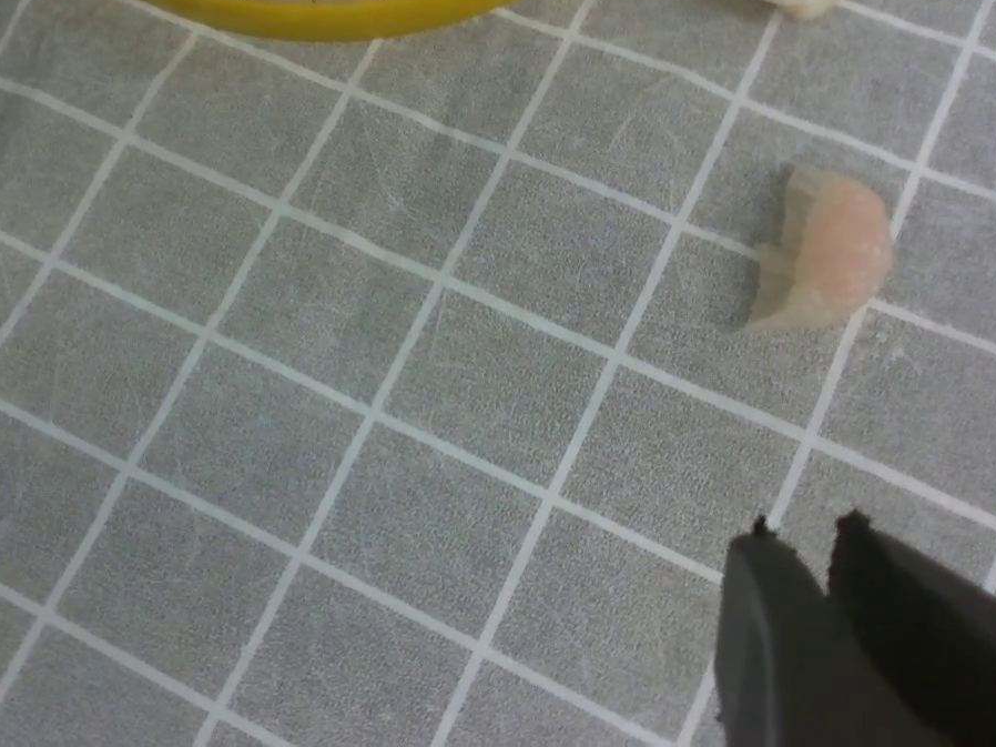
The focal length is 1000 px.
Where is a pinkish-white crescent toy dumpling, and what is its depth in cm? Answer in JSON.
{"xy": [824, 271], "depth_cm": 24.3}
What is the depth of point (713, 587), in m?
0.235
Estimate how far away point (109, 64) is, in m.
0.291
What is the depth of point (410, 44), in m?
0.286
